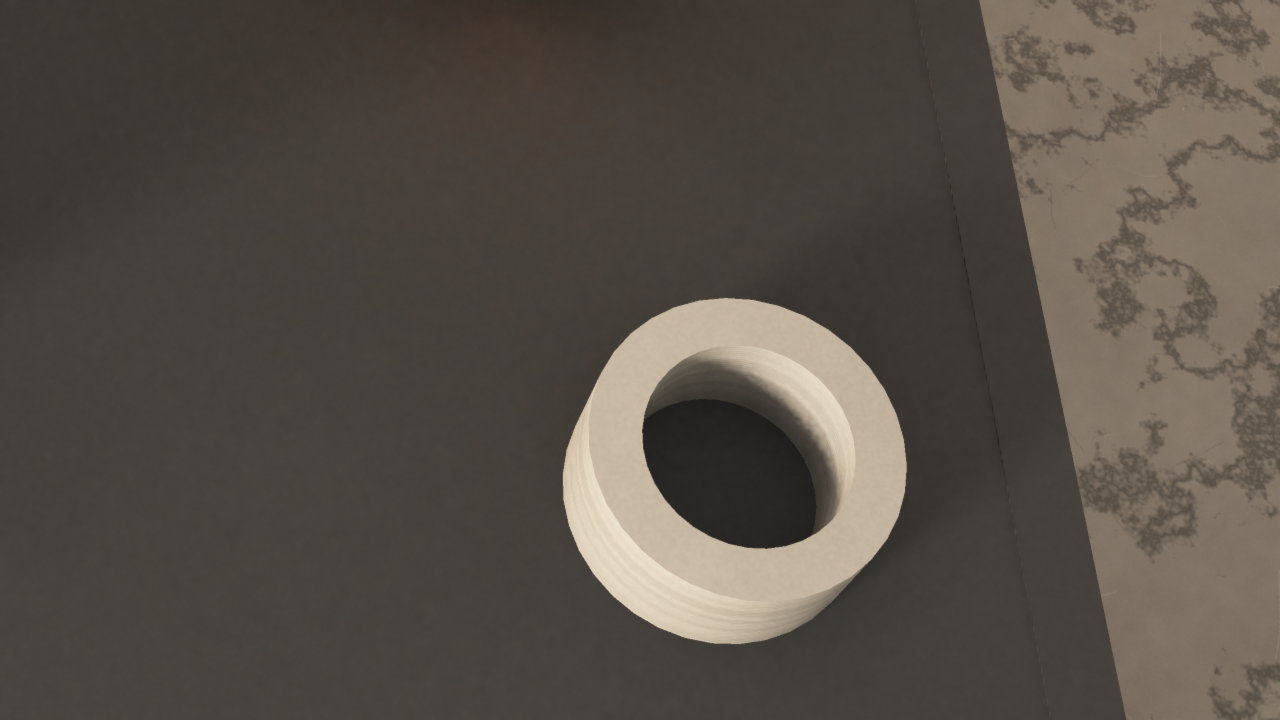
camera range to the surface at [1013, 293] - 13.2 inches
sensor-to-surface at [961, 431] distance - 12.7 inches
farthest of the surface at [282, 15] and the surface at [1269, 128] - the surface at [1269, 128]
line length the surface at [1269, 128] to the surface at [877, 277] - 25.1 inches
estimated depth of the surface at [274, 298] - 12.0 inches
